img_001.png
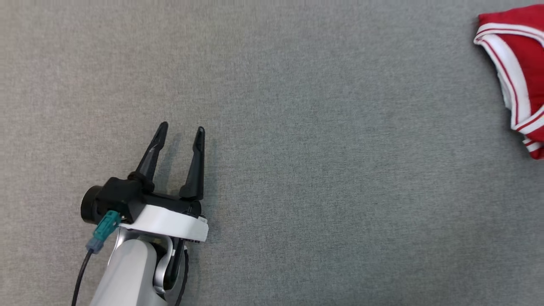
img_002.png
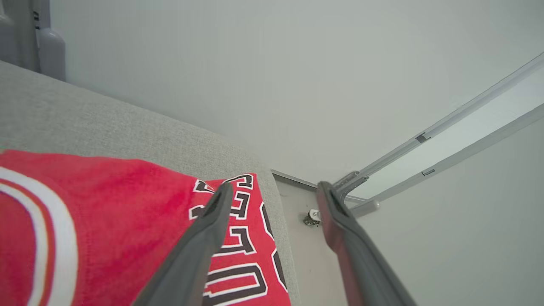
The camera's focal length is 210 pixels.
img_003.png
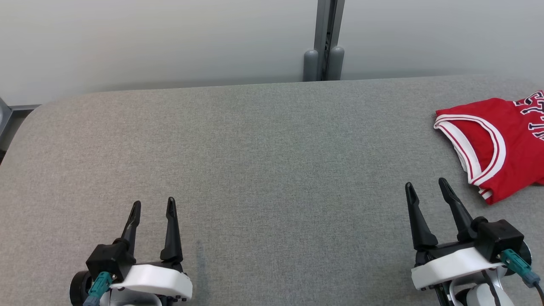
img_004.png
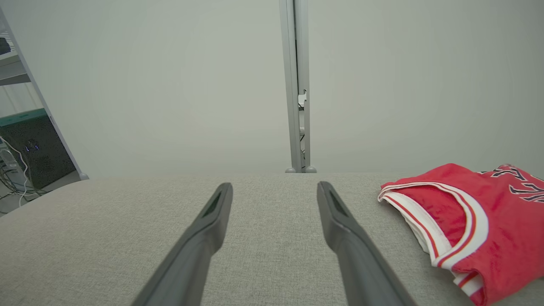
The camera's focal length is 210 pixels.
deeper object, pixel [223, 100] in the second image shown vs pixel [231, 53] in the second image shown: pixel [223, 100] in the second image shown
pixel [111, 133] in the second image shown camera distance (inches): 8
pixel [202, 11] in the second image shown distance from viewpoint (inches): 15
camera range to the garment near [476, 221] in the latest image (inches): 8
